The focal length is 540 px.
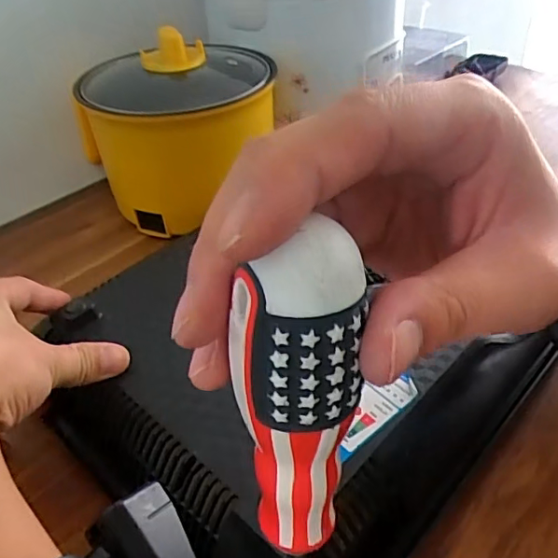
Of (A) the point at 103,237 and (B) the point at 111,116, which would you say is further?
(A) the point at 103,237

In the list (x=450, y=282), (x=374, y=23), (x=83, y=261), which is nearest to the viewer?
(x=450, y=282)

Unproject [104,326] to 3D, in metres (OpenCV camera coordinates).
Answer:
(-0.111, 0.030, 0.344)

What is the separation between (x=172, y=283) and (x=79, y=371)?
0.098 metres

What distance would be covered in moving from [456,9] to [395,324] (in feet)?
3.753

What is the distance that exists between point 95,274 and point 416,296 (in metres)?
0.403

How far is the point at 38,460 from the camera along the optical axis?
1.082 feet

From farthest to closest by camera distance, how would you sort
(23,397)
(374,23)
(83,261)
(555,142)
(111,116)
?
(555,142)
(374,23)
(83,261)
(111,116)
(23,397)

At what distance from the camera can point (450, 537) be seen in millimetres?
277

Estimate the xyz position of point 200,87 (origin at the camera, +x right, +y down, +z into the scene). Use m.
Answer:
(-0.078, -0.189, 0.531)

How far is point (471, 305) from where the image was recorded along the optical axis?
138 millimetres

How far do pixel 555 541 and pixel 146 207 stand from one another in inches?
15.17

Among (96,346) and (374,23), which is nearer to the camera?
(96,346)

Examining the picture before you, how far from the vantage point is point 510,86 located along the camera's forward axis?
29.10 inches

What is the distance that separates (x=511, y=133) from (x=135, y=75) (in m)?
0.467

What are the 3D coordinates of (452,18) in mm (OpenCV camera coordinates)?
(347, -523, 1083)

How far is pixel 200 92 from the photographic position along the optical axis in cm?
54.4

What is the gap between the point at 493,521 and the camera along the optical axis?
0.281 m

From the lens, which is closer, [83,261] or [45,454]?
[45,454]

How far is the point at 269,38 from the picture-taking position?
21.21 inches

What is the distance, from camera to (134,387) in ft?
0.993

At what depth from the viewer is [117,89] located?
1.833ft

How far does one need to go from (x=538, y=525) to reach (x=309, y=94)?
42.8 centimetres
